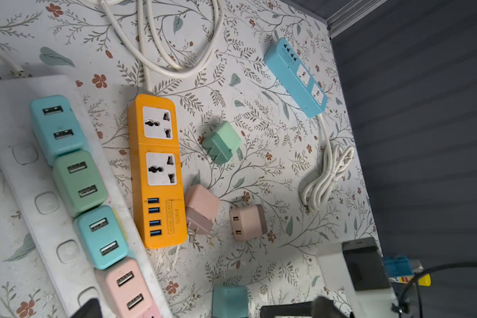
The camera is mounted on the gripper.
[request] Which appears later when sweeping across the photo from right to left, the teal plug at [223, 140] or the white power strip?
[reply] The white power strip.
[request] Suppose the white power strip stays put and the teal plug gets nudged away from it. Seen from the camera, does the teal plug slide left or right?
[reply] Right.
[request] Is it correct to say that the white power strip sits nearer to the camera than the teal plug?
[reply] Yes.
